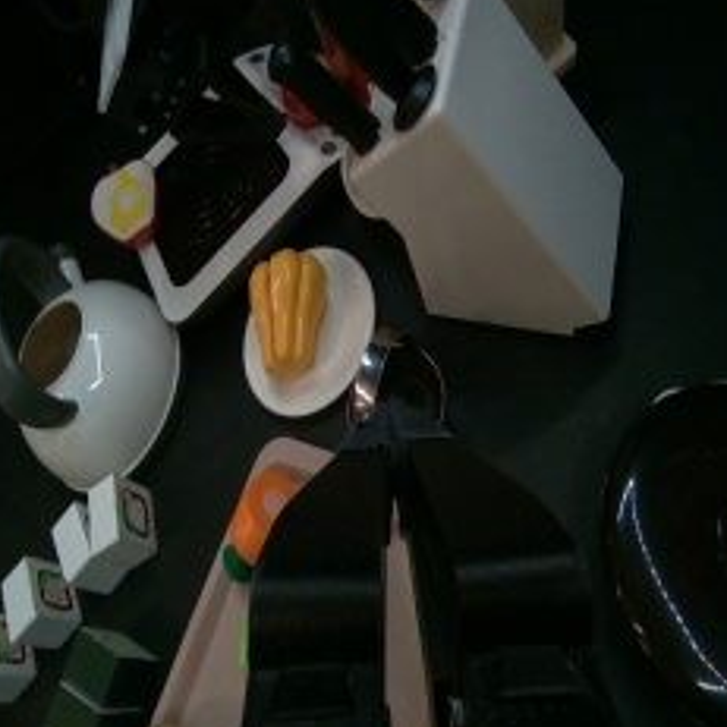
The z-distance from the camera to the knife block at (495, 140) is 21.3 cm.
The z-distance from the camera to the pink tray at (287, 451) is 30.6 cm.
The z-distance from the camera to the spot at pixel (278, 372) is 31.5 cm.
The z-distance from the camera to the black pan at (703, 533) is 21.6 cm.
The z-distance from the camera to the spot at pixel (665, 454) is 23.1 cm.
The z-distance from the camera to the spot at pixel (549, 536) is 8.0 cm.
